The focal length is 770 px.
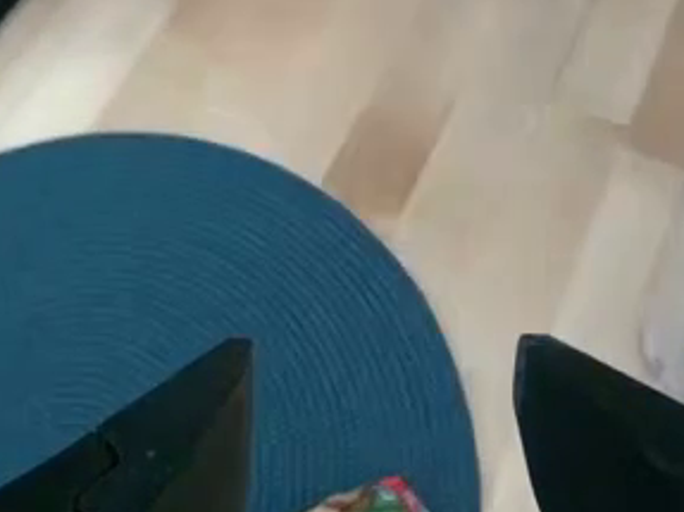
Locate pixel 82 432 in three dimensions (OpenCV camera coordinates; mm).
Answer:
(-126, 85, 366)

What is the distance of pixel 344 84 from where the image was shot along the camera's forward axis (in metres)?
0.455

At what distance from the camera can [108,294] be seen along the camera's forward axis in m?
0.397

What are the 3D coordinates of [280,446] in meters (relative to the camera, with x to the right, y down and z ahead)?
(-0.030, 0.089, 0.364)

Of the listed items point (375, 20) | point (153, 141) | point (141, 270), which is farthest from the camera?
point (375, 20)

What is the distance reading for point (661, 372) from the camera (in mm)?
380

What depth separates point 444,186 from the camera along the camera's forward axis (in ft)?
1.393

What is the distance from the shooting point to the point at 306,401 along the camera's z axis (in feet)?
1.223

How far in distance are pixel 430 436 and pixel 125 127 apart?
0.245 metres

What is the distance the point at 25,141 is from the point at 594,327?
0.331 metres

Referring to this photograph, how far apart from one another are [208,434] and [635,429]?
0.136ft

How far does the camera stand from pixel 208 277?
401 mm

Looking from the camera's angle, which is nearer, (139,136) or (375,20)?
(139,136)

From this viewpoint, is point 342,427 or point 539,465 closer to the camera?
point 539,465

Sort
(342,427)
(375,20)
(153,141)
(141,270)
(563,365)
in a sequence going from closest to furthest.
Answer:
(563,365) → (342,427) → (141,270) → (153,141) → (375,20)

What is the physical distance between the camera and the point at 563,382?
0.090 meters

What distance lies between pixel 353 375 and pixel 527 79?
0.673 ft

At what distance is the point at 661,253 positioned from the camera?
1.334 ft

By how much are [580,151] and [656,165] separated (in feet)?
0.133

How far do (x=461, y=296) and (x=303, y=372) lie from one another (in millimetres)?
89

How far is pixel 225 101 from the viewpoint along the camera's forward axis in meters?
0.451

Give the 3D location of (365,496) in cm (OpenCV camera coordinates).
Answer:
(0.9, 10.3, 33.6)

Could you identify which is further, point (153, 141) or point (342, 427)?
point (153, 141)
